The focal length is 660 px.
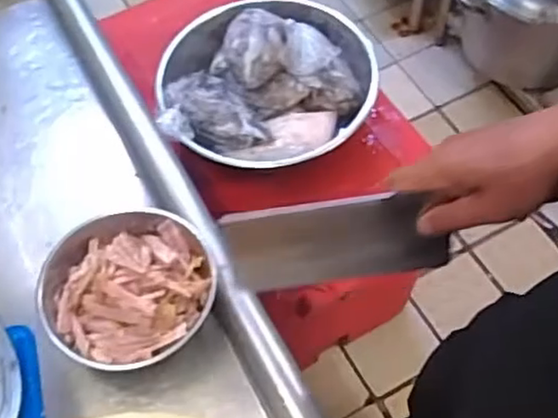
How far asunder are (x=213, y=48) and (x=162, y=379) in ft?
2.30

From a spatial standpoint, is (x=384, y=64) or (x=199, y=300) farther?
(x=384, y=64)

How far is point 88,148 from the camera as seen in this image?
0.83 metres

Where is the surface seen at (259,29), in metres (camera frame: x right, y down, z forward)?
(-0.031, -0.292, 1.066)

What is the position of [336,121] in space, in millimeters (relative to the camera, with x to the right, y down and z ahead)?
(96, -147, 1094)

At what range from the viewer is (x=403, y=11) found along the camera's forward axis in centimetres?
215.0

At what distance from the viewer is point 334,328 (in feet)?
4.90

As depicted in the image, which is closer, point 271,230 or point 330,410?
point 271,230

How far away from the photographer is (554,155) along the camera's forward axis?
0.47 meters

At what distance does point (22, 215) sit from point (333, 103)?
539 millimetres

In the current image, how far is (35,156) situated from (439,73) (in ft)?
4.87

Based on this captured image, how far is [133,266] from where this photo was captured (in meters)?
0.65

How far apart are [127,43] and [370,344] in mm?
853

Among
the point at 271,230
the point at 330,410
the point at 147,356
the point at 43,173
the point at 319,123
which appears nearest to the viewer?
the point at 271,230

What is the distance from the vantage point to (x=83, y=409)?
65.3 cm

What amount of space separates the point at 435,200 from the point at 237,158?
0.54 metres

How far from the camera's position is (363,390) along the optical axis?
151.2 cm

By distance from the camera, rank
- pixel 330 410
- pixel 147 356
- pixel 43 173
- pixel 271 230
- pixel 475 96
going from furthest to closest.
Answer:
1. pixel 475 96
2. pixel 330 410
3. pixel 43 173
4. pixel 147 356
5. pixel 271 230

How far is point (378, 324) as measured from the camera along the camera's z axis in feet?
4.96

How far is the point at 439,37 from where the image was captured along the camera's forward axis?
207.8 centimetres

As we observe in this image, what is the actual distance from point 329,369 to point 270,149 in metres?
0.70

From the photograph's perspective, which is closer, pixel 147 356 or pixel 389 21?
pixel 147 356

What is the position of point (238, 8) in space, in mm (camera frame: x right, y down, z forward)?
(-70, -351, 1144)
